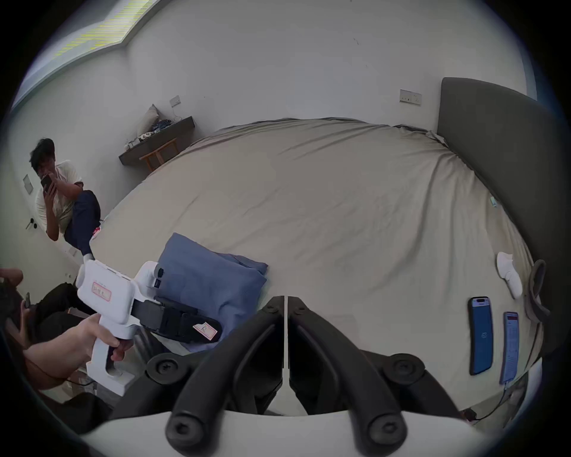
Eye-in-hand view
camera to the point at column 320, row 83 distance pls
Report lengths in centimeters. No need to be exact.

It's 92 centimeters away.

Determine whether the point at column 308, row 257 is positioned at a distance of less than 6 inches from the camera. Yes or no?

No.

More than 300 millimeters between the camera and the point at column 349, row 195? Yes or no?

Yes.

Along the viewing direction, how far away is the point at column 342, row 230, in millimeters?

It's roughly 340 millimeters from the lens.

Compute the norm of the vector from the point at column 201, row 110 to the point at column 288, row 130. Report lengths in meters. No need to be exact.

roughly 1.10 meters

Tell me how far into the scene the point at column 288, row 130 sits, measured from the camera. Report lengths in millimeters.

943 millimeters, roughly.

